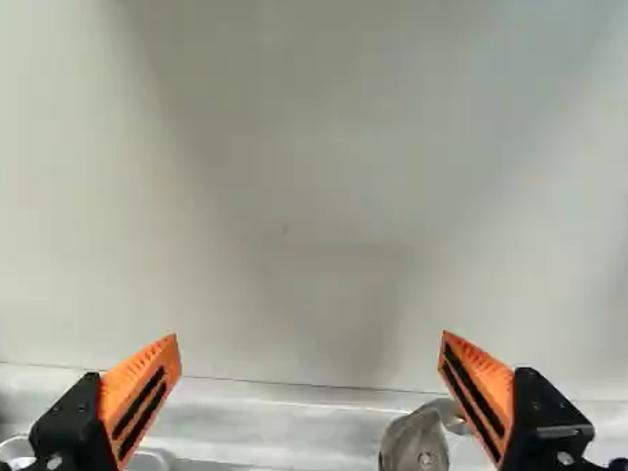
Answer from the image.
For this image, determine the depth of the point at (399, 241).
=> 25.6 centimetres
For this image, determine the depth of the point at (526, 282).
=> 26.6 centimetres
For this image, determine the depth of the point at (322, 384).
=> 36.2 centimetres
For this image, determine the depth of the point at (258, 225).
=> 25.9 centimetres
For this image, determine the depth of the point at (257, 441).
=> 38.2 centimetres
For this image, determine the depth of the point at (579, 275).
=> 25.9 centimetres
